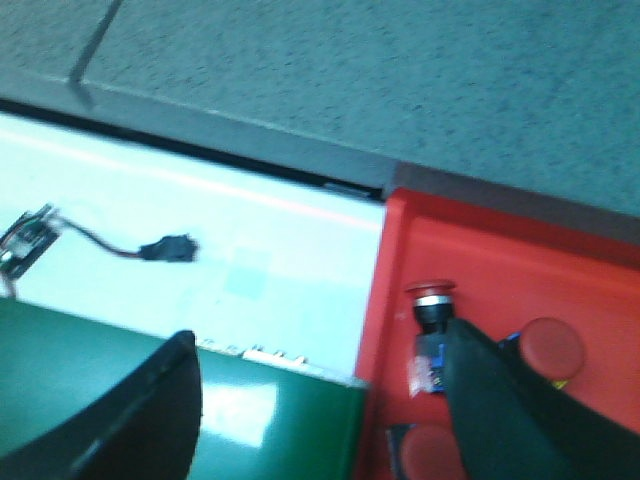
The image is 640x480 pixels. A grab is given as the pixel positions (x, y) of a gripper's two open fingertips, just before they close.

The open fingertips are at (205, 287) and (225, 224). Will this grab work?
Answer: No

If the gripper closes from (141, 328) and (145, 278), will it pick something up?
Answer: No

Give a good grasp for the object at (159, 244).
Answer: [[159, 275], [160, 229]]

